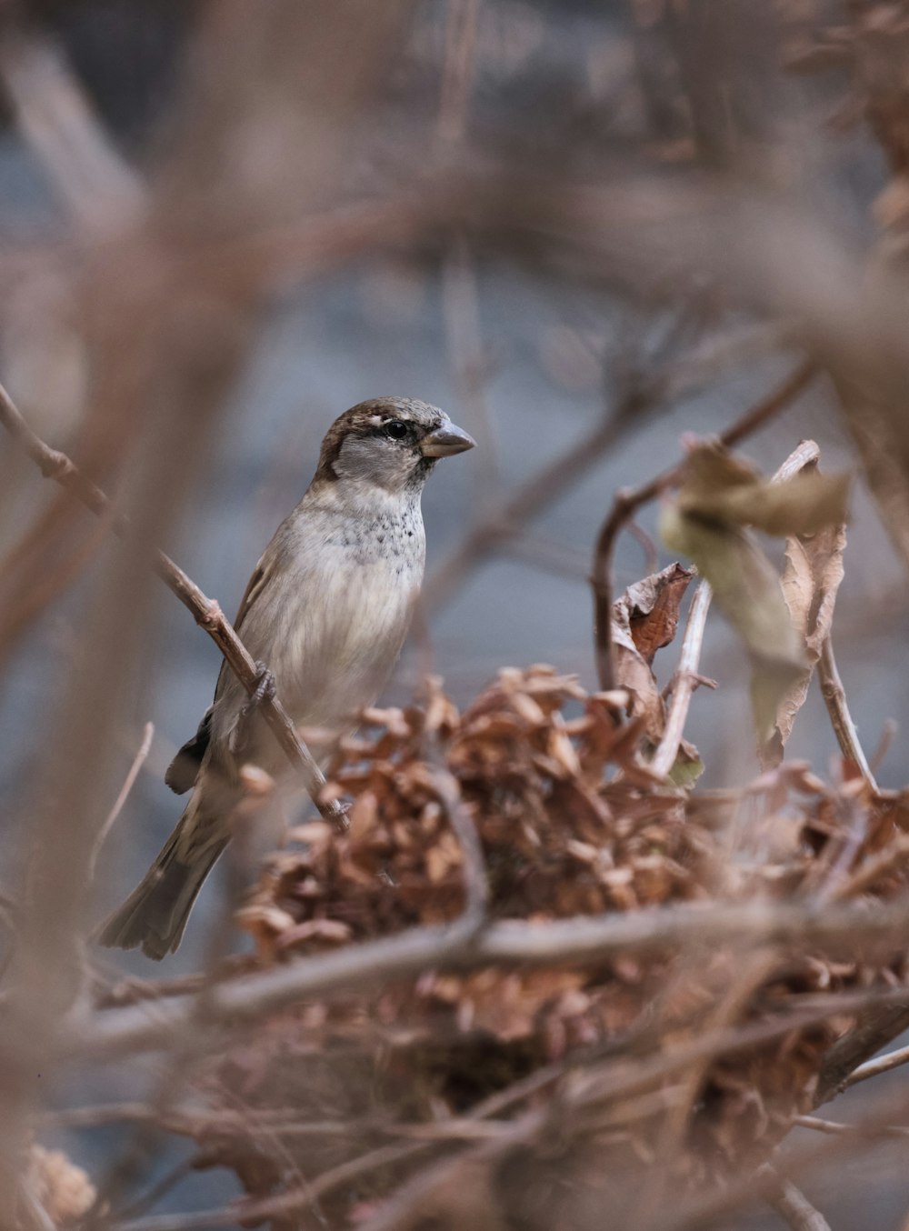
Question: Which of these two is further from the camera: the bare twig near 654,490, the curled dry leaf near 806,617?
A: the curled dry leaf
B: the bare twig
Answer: A: the curled dry leaf

